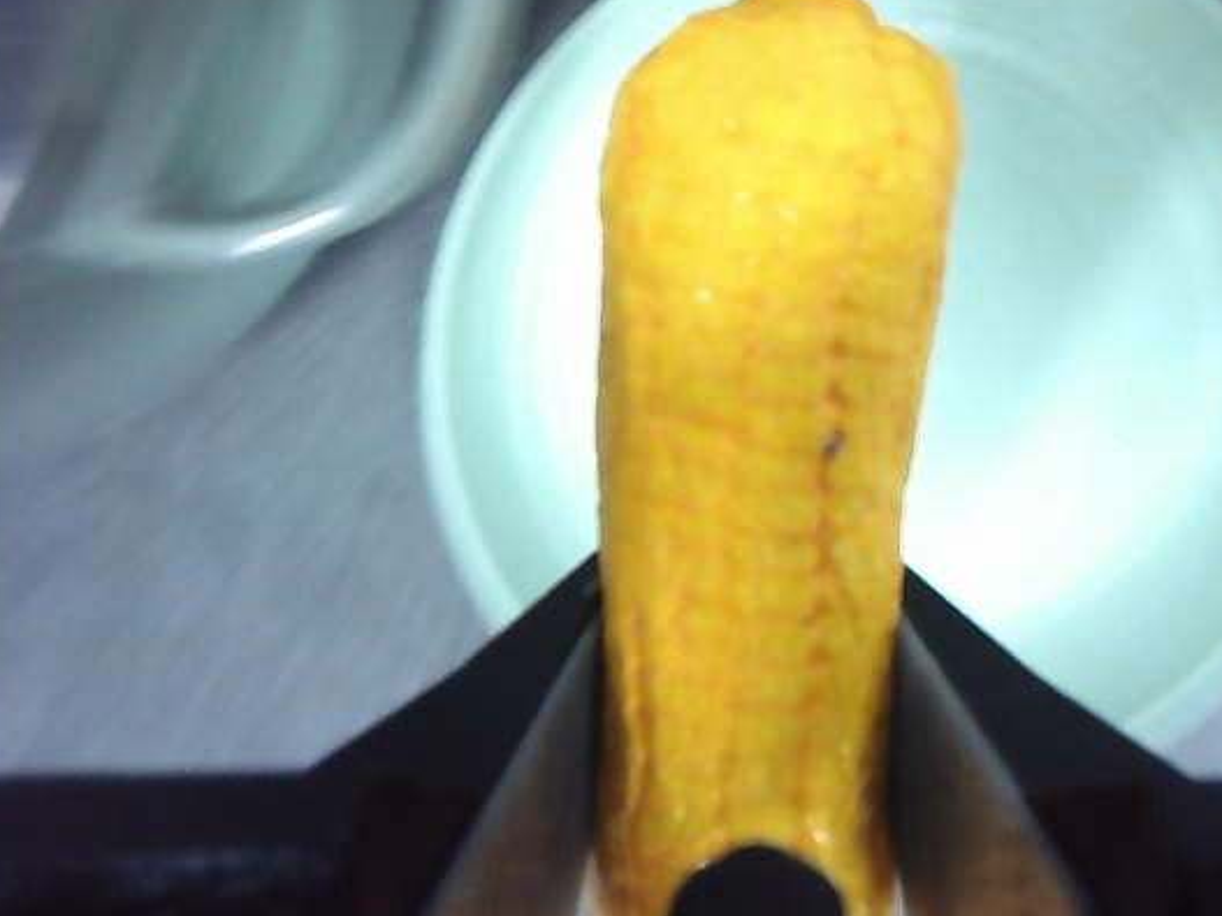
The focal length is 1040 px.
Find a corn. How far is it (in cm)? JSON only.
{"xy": [782, 147], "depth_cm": 9.2}
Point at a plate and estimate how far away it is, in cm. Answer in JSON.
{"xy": [1153, 390], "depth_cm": 24.0}
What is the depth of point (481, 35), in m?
0.221
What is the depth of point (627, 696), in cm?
10.0
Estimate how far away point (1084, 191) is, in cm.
22.9
